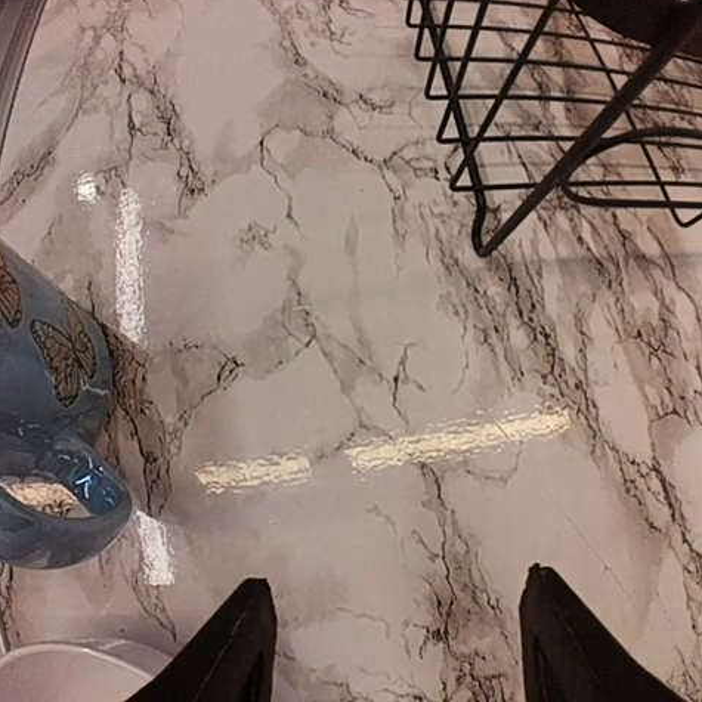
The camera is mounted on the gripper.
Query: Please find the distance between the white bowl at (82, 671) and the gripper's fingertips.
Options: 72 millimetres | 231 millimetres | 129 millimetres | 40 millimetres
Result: 129 millimetres
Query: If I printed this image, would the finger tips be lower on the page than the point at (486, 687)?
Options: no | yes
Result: no
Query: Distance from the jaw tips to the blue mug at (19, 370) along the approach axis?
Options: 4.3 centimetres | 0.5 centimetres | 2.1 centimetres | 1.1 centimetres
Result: 4.3 centimetres
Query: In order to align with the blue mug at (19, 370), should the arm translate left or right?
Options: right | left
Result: left
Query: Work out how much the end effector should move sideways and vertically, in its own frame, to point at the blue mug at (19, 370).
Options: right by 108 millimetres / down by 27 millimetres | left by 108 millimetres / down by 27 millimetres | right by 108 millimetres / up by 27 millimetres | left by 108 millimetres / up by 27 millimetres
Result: left by 108 millimetres / up by 27 millimetres
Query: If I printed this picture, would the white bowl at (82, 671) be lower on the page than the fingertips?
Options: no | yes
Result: yes
